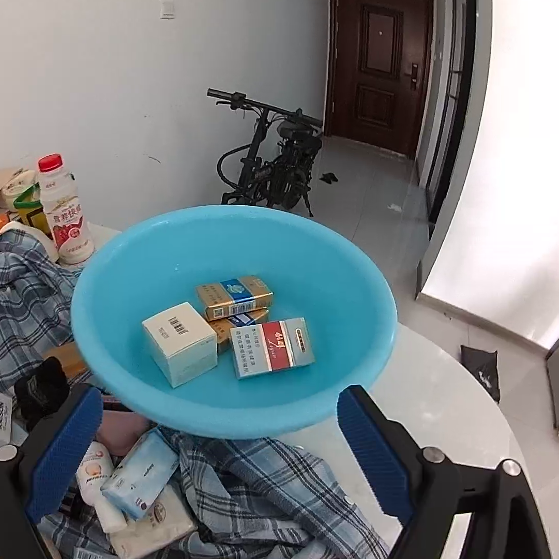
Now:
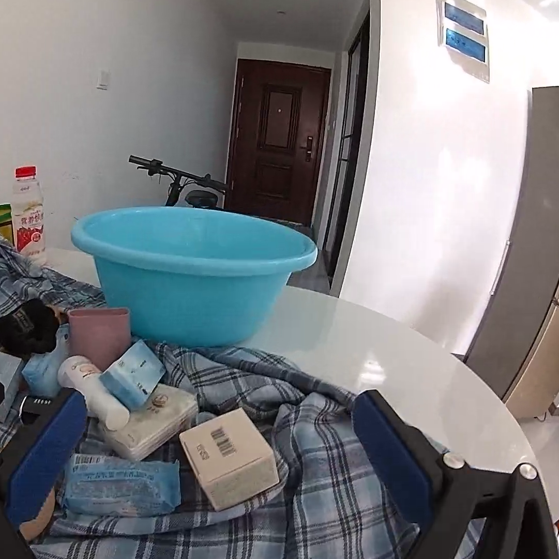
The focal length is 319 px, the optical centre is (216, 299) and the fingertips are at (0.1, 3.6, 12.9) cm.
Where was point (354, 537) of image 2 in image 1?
out of view
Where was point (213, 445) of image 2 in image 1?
out of view
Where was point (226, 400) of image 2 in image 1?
[220, 532]
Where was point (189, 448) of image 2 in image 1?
out of view
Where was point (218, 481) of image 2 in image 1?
out of view
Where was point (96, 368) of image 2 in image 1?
[103, 467]
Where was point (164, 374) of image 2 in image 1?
[176, 469]
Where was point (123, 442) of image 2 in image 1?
[117, 551]
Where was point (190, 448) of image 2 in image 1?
out of view
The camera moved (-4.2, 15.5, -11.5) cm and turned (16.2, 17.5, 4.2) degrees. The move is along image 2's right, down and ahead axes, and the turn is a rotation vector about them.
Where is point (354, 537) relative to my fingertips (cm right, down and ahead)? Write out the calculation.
Same point in image 1: out of view, so can't triangulate
Depth by eye ≈ 16.1 cm
Right of the camera ≈ 9.6 cm
Down from the camera ≈ 16.6 cm
From the fingertips = (right, down, depth) - fingertips = (9.6, 16.6, 16.1) - (0.1, 3.6, 12.9) = (9.5, 13.0, 3.2) cm
If I closed now, would that point be between the fingertips? no
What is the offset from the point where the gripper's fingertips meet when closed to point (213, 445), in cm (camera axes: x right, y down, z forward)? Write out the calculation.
Same point in image 1: out of view, so can't triangulate
Depth by eye ≈ 19.8 cm
Right of the camera ≈ -0.2 cm
Down from the camera ≈ 9.8 cm
From the fingertips = (right, down, depth) - fingertips = (-0.2, 9.8, 19.8) - (0.1, 3.6, 12.9) = (-0.3, 6.2, 6.9) cm
If I closed now, would that point be between the fingertips? no
